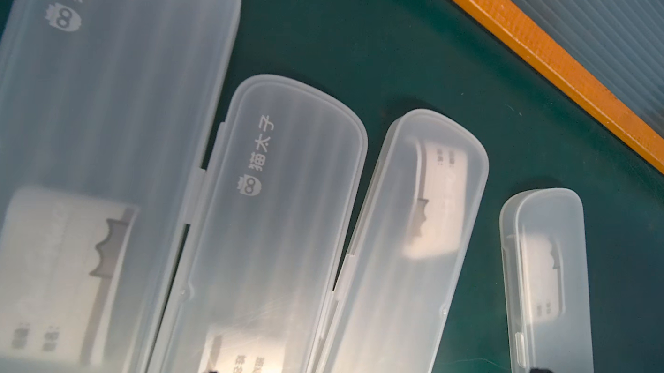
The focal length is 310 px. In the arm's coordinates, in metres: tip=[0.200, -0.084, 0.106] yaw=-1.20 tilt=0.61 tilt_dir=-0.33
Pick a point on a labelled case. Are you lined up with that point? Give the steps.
Labelled case: pixel (54, 259)
Going straight down, the gripper lands at: (315, 288)
Offset right in the picture ≈ -0.106 m
Offset up in the picture ≈ 0.025 m
Picture right, in the arm's axes = (cos(yaw), sin(yaw)) = (cos(-1.20), sin(-1.20)) = (0.362, -0.932)
Picture up, in the arm's axes = (-sin(yaw), cos(yaw)) = (0.932, 0.362)
Move = offset right × picture right + offset up × picture up = -0.106 × (0.362, -0.932) + 0.025 × (0.932, 0.362) = (-0.015, 0.108) m
New position = tip + move = (0.200, -0.084) + (-0.015, 0.108) = (0.185, 0.024) m
Length of the move = √((-0.015)² + 0.108²) = 0.109 m
Lined up (within 0.02 m)? 0.109 ≥ 0.02, so no
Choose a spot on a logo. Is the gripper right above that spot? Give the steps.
Logo: pixel (63, 17)
Going straight down, the gripper lands at: (315, 288)
Offset right in the picture ≈ -0.101 m
Offset up in the picture ≈ 0.116 m
Picture right, in the arm's axes = (cos(yaw), sin(yaw)) = (cos(-1.20), sin(-1.20)) = (0.362, -0.932)
Picture up, in the arm's axes = (-sin(yaw), cos(yaw)) = (0.932, 0.362)
Move = offset right × picture right + offset up × picture up = -0.101 × (0.362, -0.932) + 0.116 × (0.932, 0.362) = (0.072, 0.136) m
New position = tip + move = (0.200, -0.084) + (0.072, 0.136) = (0.272, 0.052) m
Length of the move = √(0.072² + 0.136²) = 0.154 m
Lined up (within 0.02 m)? 0.154 ≥ 0.02, so no
